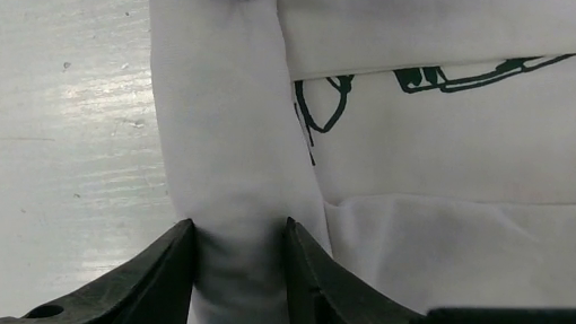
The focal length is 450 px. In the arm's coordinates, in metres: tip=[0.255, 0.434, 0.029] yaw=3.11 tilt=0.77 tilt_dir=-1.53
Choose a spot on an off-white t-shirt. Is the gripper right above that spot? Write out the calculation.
Off-white t-shirt: at (225, 114)
Where the gripper would land: (239, 234)
Offset right in the image ≈ -0.004 m
Offset up in the image ≈ 0.040 m
Image right, in the arm's axes = (cos(yaw), sin(yaw)) = (cos(3.11), sin(3.11)) = (-1.000, 0.032)
Image up, in the arm's axes = (-sin(yaw), cos(yaw)) = (-0.032, -1.000)
Move = offset right × image right + offset up × image up = -0.004 × (-1.000, 0.032) + 0.040 × (-0.032, -1.000) = (0.003, -0.040) m
Goal = tip + move = (0.255, 0.434) + (0.003, -0.040) = (0.258, 0.394) m
Length of the move = √(0.003² + (-0.040)²) = 0.040 m
Lined up (within 0.02 m)? 0.040 ≥ 0.02, so no
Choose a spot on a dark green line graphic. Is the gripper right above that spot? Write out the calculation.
Dark green line graphic: at (416, 80)
Where the gripper would land: (239, 234)
Offset right in the image ≈ 0.059 m
Offset up in the image ≈ 0.053 m
Image right, in the arm's axes = (cos(yaw), sin(yaw)) = (cos(3.11), sin(3.11)) = (-1.000, 0.032)
Image up, in the arm's axes = (-sin(yaw), cos(yaw)) = (-0.032, -1.000)
Move = offset right × image right + offset up × image up = 0.059 × (-1.000, 0.032) + 0.053 × (-0.032, -1.000) = (-0.061, -0.051) m
Goal = tip + move = (0.255, 0.434) + (-0.061, -0.051) = (0.194, 0.383) m
Length of the move = √((-0.061)² + (-0.051)²) = 0.080 m
Lined up (within 0.02 m)? 0.080 ≥ 0.02, so no
